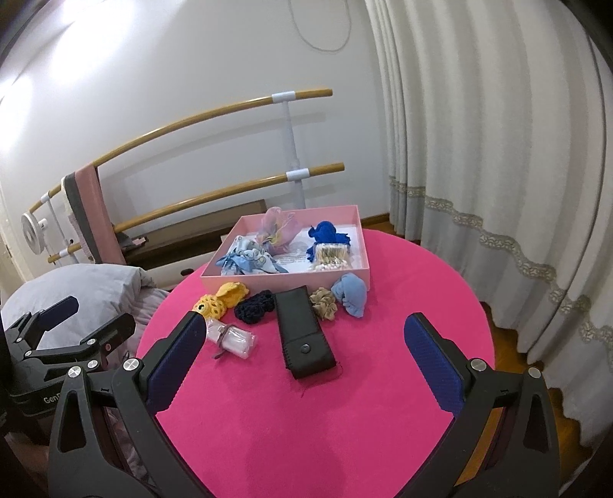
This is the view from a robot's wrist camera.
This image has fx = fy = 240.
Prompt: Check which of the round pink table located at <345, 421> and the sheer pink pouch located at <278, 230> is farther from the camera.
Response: sheer pink pouch

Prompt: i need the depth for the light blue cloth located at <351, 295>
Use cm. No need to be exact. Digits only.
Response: 32

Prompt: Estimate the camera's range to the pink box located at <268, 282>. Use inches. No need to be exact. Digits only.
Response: 15

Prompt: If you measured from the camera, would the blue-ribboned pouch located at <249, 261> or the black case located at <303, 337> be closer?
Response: black case

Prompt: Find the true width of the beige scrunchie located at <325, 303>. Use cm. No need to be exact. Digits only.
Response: 3

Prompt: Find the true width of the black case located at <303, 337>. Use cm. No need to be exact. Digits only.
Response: 5

